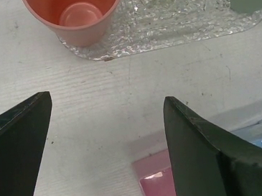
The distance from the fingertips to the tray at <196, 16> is 10.3 inches.
